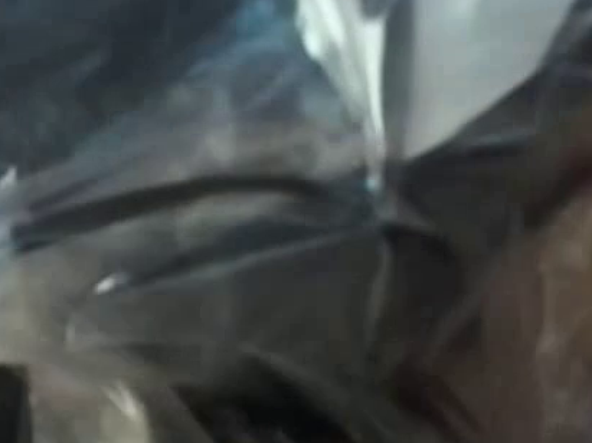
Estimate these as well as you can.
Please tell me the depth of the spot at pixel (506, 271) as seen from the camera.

The spot at pixel (506, 271) sits about 0.190 m away.

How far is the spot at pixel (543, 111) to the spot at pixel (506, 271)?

Around 0.028 m, point to point.

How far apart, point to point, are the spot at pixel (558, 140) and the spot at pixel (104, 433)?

Around 0.093 m, point to point.

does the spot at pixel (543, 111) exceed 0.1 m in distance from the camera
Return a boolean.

True

